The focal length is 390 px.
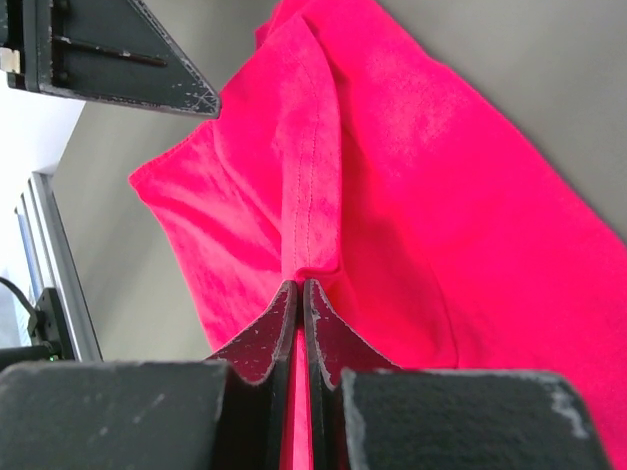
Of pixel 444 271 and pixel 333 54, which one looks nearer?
pixel 444 271

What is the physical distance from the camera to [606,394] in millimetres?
136

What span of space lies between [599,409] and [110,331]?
38.2 cm

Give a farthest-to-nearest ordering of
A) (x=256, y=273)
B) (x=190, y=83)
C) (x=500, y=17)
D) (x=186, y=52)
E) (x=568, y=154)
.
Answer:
(x=186, y=52), (x=256, y=273), (x=190, y=83), (x=500, y=17), (x=568, y=154)

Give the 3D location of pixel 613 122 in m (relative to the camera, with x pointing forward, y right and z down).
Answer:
(0.148, 0.114, -0.043)

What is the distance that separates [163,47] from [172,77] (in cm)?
1.4

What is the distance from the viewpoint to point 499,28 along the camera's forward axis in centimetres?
17.9

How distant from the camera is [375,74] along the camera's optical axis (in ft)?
0.653

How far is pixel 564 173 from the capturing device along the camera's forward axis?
0.157 meters

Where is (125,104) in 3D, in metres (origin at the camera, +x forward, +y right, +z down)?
(0.192, -0.093, -0.065)

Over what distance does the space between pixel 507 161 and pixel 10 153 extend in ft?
2.140

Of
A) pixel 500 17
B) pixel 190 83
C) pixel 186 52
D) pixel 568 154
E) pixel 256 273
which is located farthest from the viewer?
pixel 186 52

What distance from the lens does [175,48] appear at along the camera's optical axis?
19.8cm

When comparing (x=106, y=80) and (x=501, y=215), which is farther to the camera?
(x=106, y=80)

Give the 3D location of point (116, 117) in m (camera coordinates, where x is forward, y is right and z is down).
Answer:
(0.418, -0.212, -0.126)

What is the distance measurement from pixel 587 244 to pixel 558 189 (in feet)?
0.076

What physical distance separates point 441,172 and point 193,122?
0.744 feet

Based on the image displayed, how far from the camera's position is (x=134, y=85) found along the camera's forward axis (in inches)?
7.64

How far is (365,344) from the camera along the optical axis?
8.8cm

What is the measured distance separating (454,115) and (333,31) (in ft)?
0.299

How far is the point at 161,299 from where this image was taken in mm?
326

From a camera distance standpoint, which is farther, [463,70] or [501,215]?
[463,70]

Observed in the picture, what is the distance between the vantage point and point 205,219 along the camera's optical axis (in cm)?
28.4
